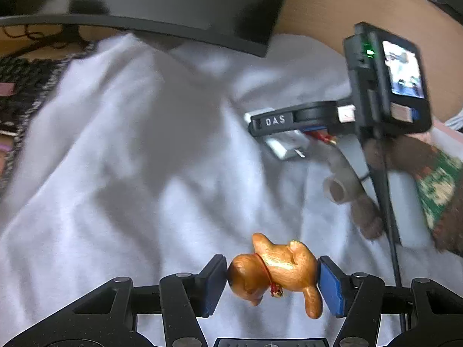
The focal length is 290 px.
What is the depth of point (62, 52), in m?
0.337
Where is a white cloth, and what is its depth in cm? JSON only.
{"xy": [117, 170], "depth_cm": 20.6}
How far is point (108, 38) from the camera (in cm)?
32.0
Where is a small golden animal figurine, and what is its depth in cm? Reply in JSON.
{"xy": [275, 275], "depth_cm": 13.0}
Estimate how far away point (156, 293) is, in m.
0.089
